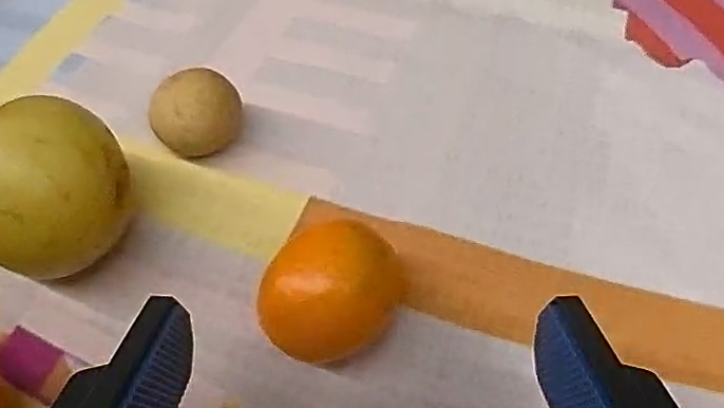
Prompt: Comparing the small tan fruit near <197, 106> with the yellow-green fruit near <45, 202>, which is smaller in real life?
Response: the small tan fruit

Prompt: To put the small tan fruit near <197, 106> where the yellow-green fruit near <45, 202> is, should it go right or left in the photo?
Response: left

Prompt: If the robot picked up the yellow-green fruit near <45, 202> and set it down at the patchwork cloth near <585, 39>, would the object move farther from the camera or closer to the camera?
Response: farther

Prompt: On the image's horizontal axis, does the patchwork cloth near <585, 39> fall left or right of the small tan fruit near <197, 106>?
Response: right

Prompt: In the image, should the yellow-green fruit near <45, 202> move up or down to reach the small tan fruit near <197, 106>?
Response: up

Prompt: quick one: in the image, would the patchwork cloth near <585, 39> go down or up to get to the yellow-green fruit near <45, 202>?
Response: down

